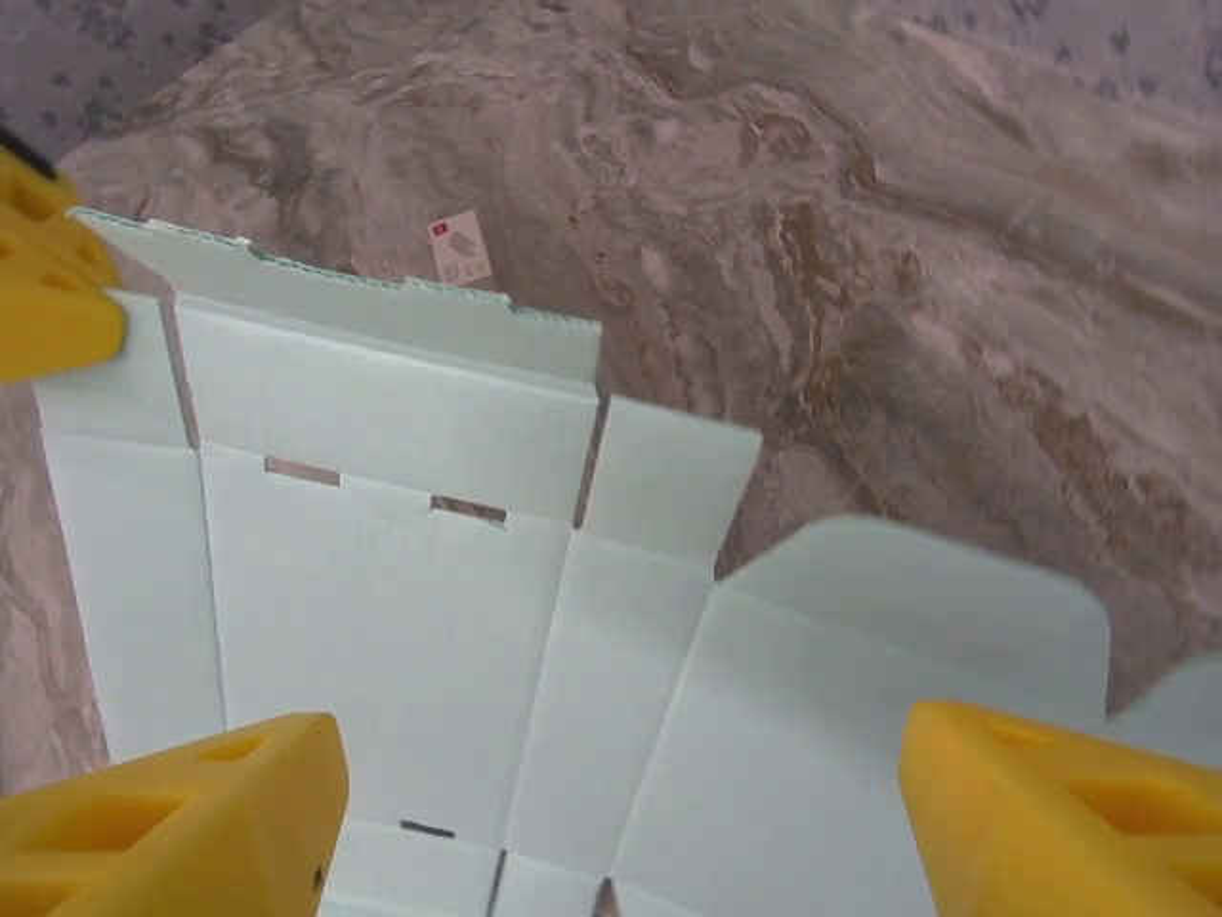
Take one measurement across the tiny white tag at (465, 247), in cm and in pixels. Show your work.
True span ≈ 3.0 cm
Opposite edges: (435, 256), (484, 242)
Span in the image = √((484 − 435)² + (256 − 242)²) = 51 px
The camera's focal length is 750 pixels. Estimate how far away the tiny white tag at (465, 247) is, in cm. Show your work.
Depth = focal length × true span ÷ span in the image = 750 × 3.0 ÷ 51 = 44.1 cm
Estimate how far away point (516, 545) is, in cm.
19.8
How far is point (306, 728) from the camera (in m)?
0.09
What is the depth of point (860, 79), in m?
0.47
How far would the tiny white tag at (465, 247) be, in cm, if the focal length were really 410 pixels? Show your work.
Depth = focal length × true span ÷ span in the image = 410 × 3.0 ÷ 51 = 24.1 cm
